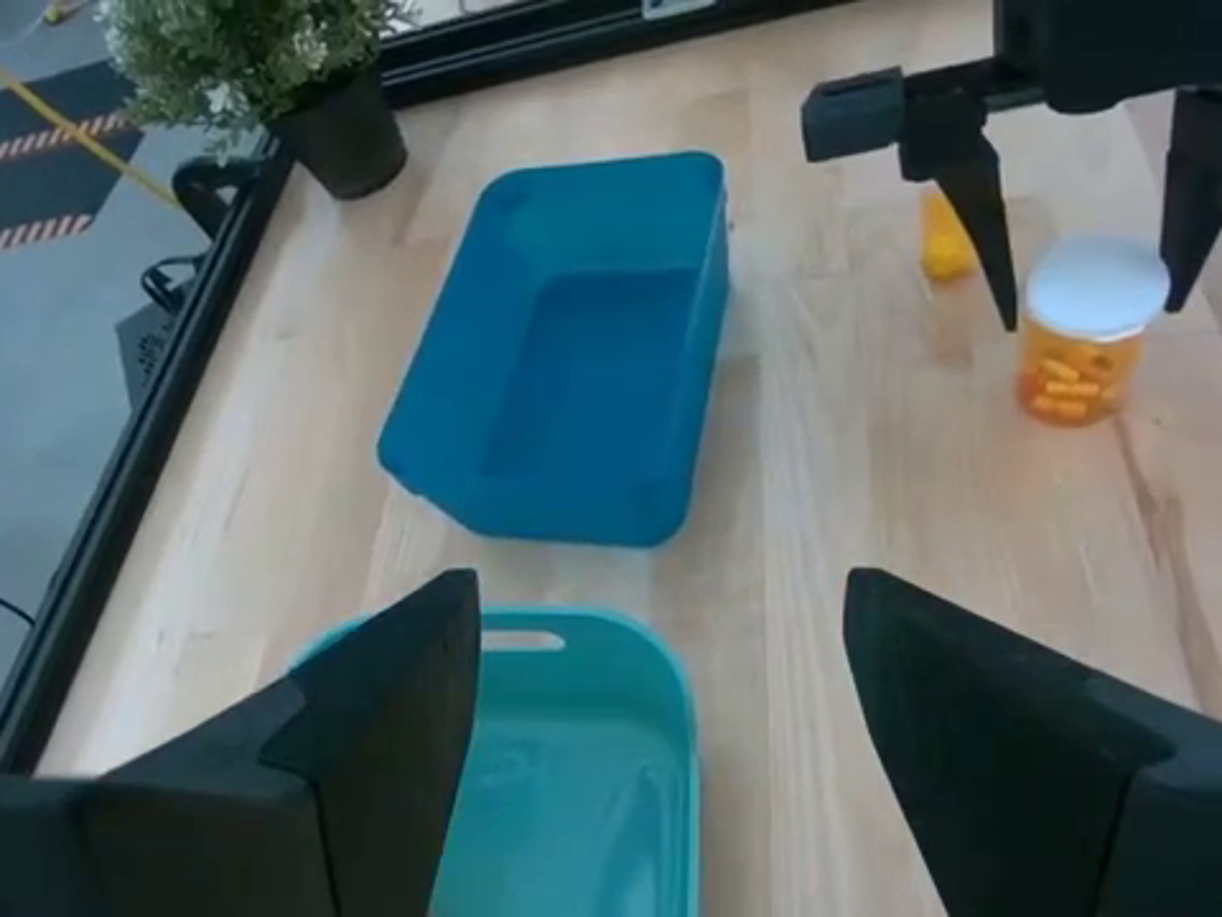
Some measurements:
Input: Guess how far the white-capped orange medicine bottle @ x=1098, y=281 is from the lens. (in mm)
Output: Maybe 286 mm.
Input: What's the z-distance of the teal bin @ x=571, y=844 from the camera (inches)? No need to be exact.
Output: About 12 in.
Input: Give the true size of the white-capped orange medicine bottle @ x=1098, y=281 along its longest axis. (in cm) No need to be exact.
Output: That's around 7 cm.
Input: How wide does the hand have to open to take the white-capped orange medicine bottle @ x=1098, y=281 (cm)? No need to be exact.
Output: Probably around 4 cm.
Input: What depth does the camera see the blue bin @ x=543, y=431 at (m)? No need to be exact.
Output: I'd say 0.41 m.
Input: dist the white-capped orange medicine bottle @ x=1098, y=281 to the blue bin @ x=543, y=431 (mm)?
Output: They're about 242 mm apart.
